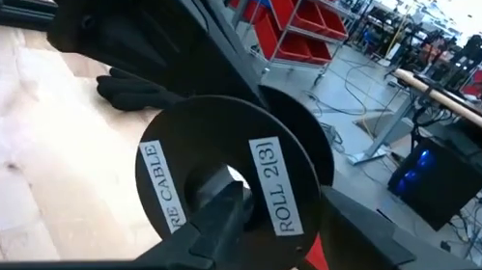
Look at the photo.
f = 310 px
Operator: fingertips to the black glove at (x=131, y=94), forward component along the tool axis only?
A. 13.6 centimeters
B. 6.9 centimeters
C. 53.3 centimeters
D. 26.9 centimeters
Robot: D. 26.9 centimeters
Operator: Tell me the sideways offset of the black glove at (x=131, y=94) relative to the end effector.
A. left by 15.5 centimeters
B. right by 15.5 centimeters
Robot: A. left by 15.5 centimeters
